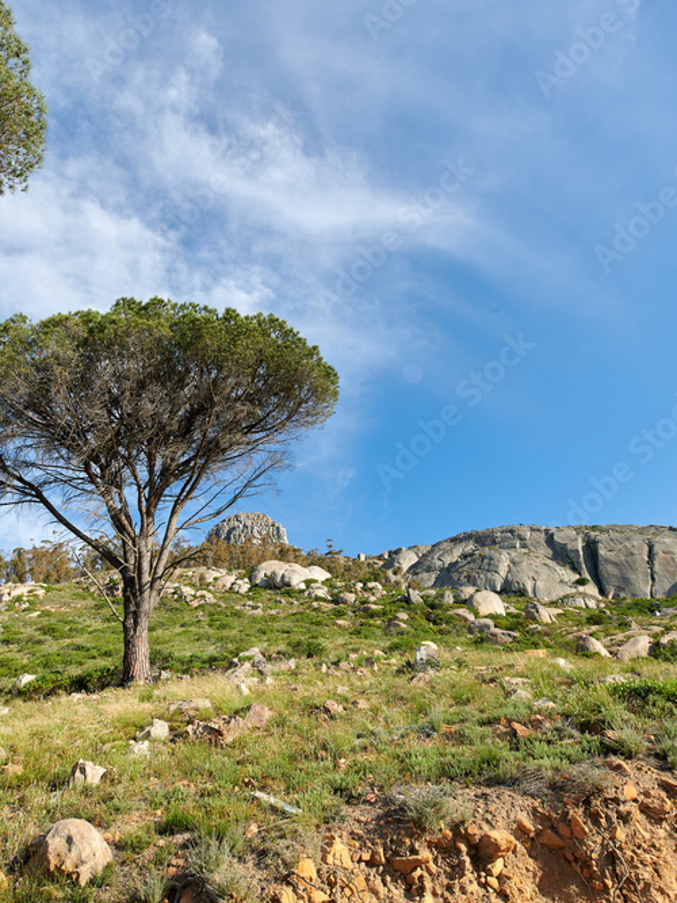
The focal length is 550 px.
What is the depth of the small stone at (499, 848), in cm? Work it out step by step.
Endpoints: (476, 844), (517, 844)
Actual span ≈ 29.8 cm
Apparent span = 517 - 476 = 41 px
Distance = focal length · actual span / apparent span = 550 · 29.8 / 41 = 399.8 cm
